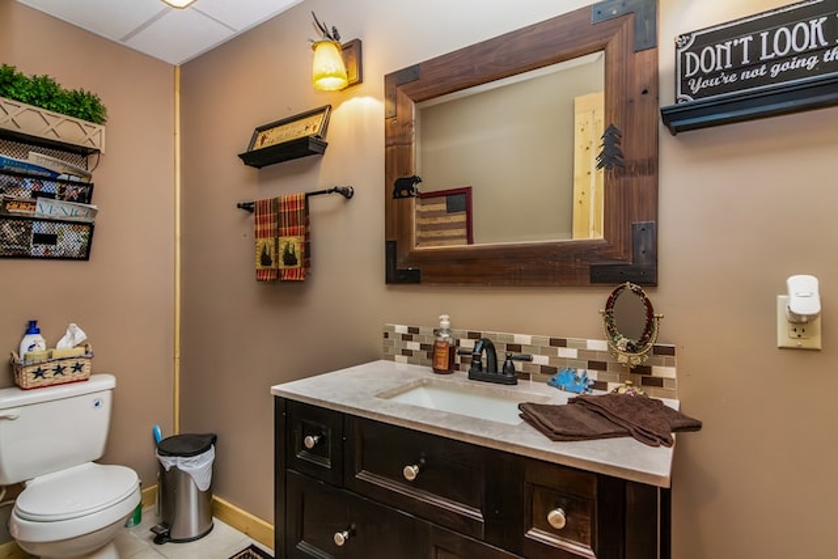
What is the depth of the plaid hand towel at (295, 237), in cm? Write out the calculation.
Edges: (293, 194), (293, 281)
Actual size ≈ 38.7 cm
Size in the image = 281 - 194 = 87 px
Focal length ≈ 430 px
Depth = focal length × actual size / size in the image = 430 × 38.7 / 87 = 191.3 cm
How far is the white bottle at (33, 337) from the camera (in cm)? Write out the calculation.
Edges: (36, 320), (20, 360)
Actual size ≈ 19.8 cm
Size in the image = √((36 - 20)² + (360 - 320)²) = 43 px
Depth = focal length × actual size / size in the image = 430 × 19.8 / 43 = 198.0 cm
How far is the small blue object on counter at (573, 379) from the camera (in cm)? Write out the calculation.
Edges: (549, 378), (593, 385)
Actual size ≈ 13.2 cm
Size in the image = √((593 - 549)² + (385 - 378)²) = 45 px
Depth = focal length × actual size / size in the image = 430 × 13.2 / 45 = 126.1 cm
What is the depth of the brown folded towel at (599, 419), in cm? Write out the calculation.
Edges: (519, 412), (702, 424)
Actual size ≈ 40.1 cm
Size in the image = √((702 - 519)² + (424 - 412)²) = 183 px
Depth = focal length × actual size / size in the image = 430 × 40.1 / 183 = 94.2 cm
